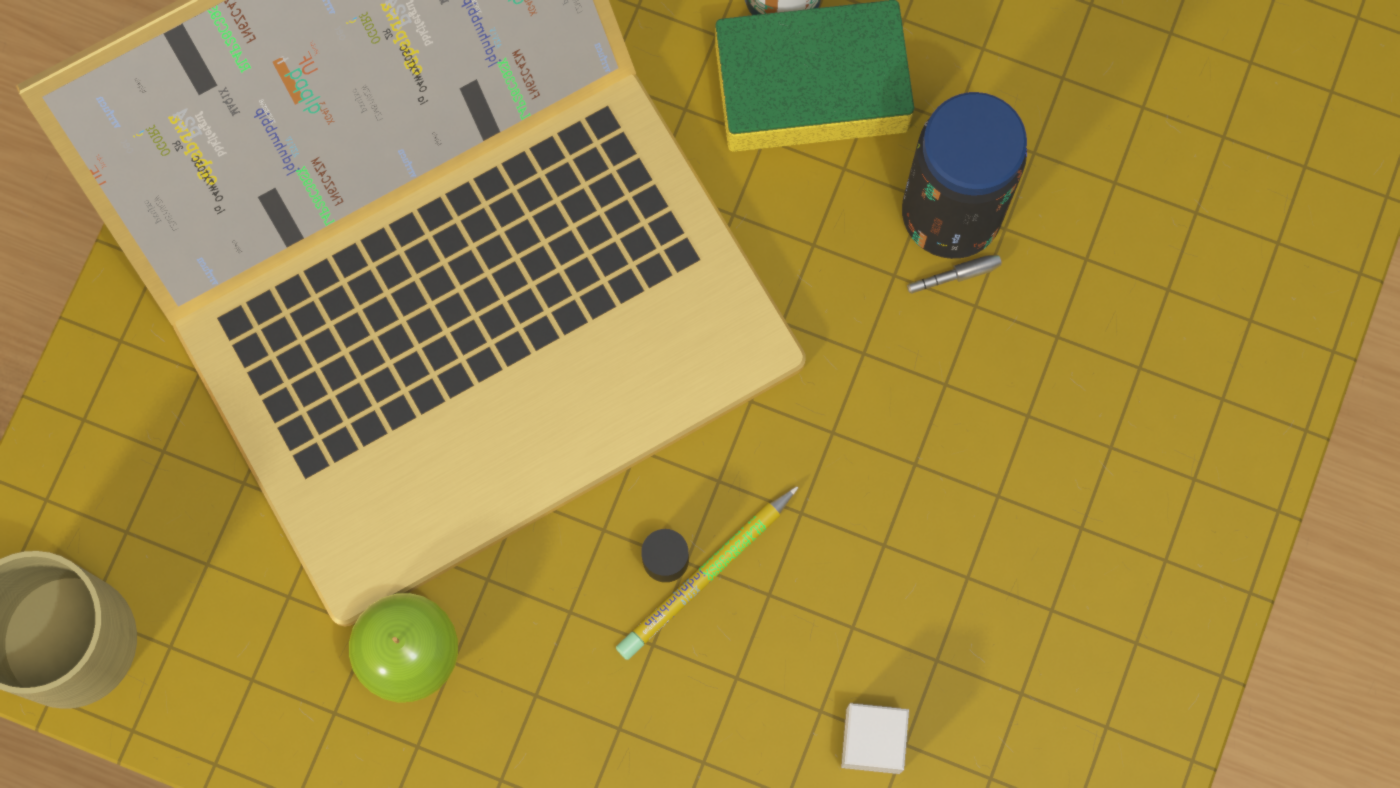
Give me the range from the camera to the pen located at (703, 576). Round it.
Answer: 1.3 m
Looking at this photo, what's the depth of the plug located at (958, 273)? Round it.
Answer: 1.4 m
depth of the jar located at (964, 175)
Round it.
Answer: 1.3 m
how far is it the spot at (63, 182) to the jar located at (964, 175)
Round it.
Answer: 1.1 m
